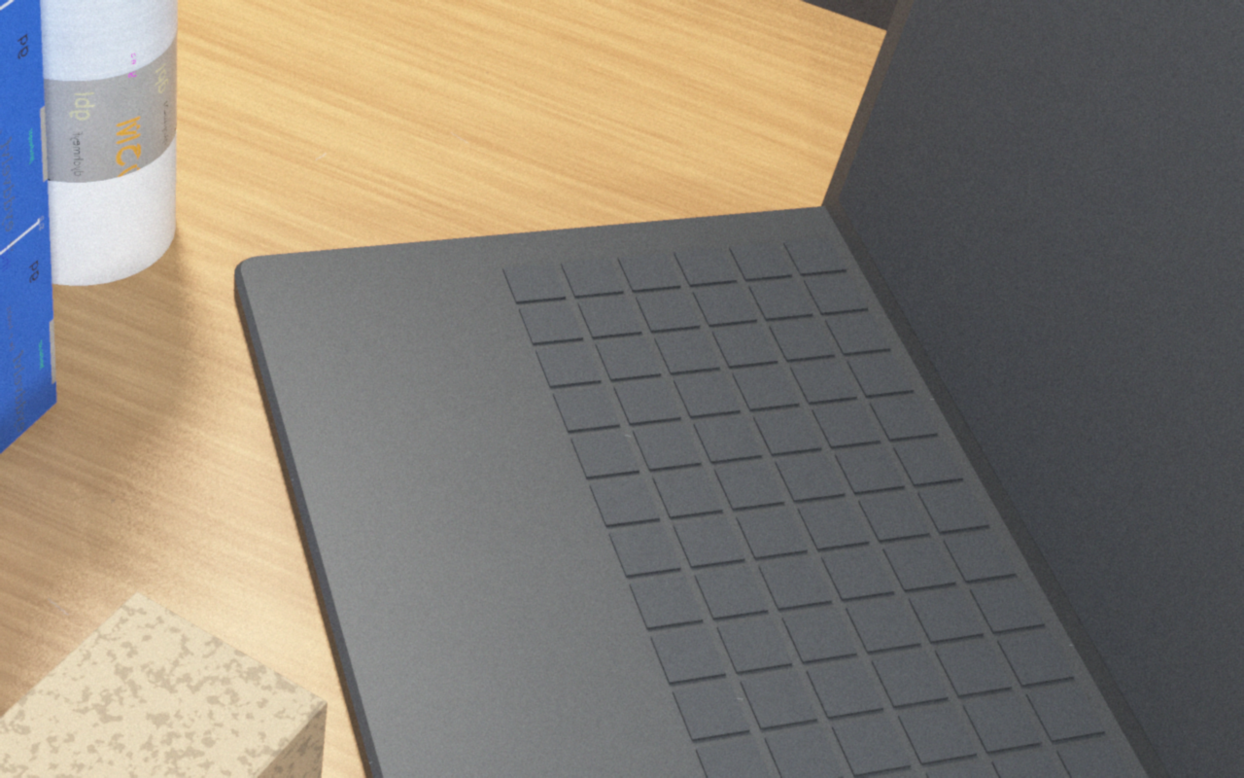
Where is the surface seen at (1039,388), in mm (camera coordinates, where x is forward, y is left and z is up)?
(631, -117, 0)

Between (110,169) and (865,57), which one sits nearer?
(110,169)

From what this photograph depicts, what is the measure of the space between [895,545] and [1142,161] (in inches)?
5.14

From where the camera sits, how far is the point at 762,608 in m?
0.61

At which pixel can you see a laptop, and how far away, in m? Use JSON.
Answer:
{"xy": [811, 442], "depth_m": 0.663}

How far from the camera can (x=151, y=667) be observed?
1.637 ft

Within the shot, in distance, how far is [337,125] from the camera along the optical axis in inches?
30.04

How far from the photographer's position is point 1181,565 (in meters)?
0.57

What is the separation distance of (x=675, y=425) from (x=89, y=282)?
0.609 ft

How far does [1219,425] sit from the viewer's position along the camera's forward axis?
556 millimetres

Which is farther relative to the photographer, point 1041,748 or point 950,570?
point 950,570

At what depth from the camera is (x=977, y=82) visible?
2.154ft

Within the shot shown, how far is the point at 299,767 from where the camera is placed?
50.3cm

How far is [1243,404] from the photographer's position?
0.55m

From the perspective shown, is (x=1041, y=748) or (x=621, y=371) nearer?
(x=1041, y=748)

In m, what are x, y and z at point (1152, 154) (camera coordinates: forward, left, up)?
(0.579, -0.137, 0.060)

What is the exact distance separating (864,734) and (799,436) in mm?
110

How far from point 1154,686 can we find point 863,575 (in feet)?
0.28
